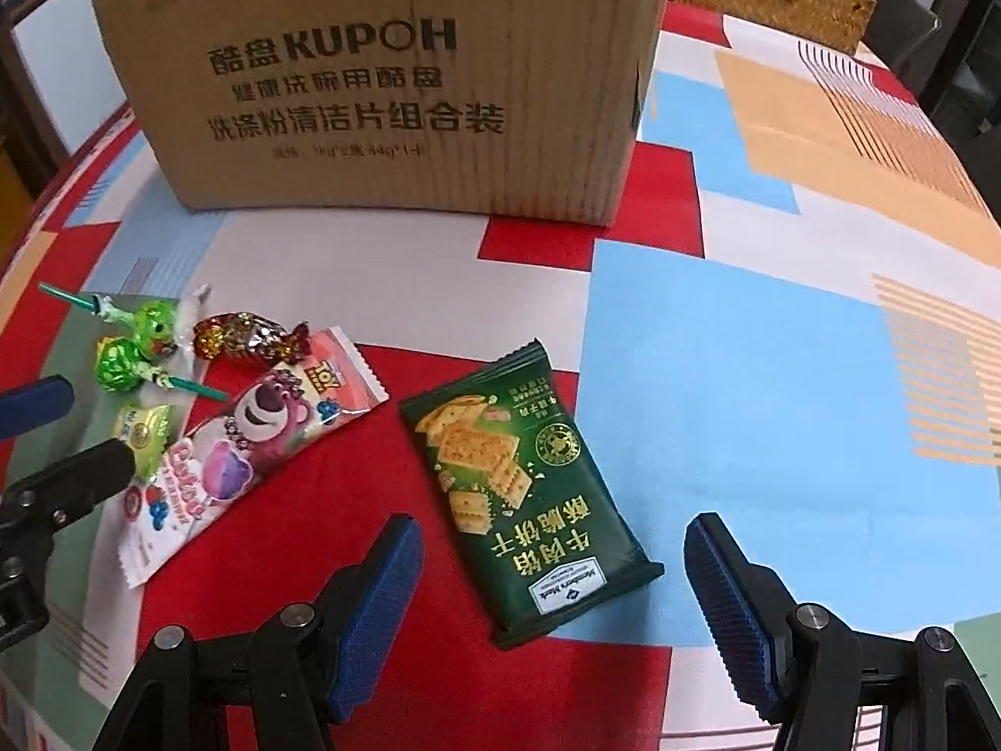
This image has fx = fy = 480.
Operator: From the viewpoint of someone looking back toward the camera, is the dark green chip packet at pixel (545, 540) left of the pink packet at pixel (312, 397)?
Robot: yes
Operator: To slide the pink packet at pixel (312, 397) away from the dark green chip packet at pixel (545, 540), which way do I push it, left or right, from the camera's view?
Robot: left
Operator: Suppose you tipped the photo onto its side so its top edge faced right. Which of the dark green chip packet at pixel (545, 540) or the pink packet at pixel (312, 397) would sit nearer the left edge?
Robot: the dark green chip packet
